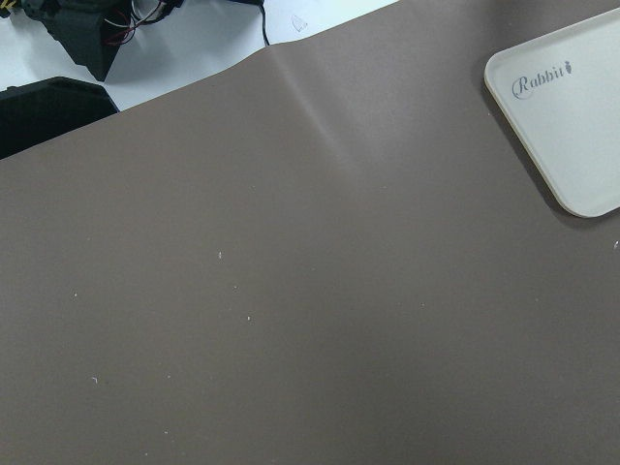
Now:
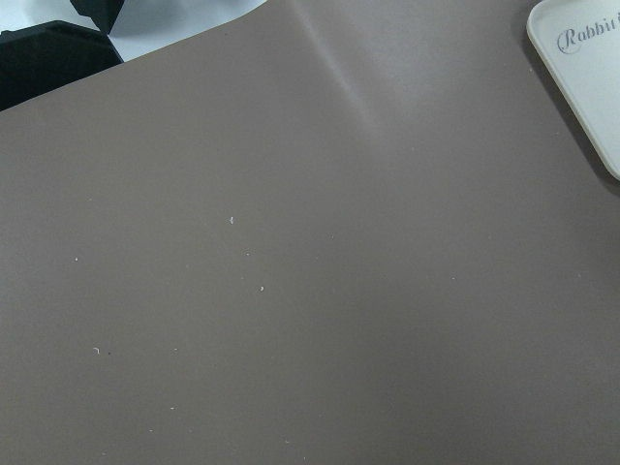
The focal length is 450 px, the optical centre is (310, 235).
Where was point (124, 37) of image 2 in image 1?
[118, 84]
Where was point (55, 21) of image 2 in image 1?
[57, 77]
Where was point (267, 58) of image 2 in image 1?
[251, 107]
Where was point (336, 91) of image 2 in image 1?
[314, 136]
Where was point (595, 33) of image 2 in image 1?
[545, 80]
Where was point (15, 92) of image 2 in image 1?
[18, 139]
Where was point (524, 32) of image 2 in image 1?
[482, 80]
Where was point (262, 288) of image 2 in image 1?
[248, 318]
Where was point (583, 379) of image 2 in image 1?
[543, 395]
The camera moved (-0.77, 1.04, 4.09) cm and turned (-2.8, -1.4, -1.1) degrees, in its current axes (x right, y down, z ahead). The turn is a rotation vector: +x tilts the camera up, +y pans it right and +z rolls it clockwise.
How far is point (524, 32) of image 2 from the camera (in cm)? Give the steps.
Match in image 1: (482, 80)
Lens distortion: small
With the camera's turn undone = (482, 80) rotated by (2.8, 1.4, 1.1) degrees = (501, 57)
Parallax in y = 57 - 32 = 25 px
Pixels from centre = 57 - 235 = -178 px
Depth = (focal length × move down - pixels from centre × move ahead) / parallax = (450 × 1.04 - (-178) × 4.09) / 25 = (468 - (-728.02)) / 25 = 1196.02 / 25 = 47.8 cm
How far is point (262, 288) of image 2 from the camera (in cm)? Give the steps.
Match in image 1: (248, 318)
Lens distortion: small
With the camera's turn undone = (248, 318) rotated by (2.8, 1.4, 1.1) degrees = (258, 294)
Parallax in y = 294 - 288 = 6 px, too small to triangulate
Depth by eye ≈ 41.3 cm
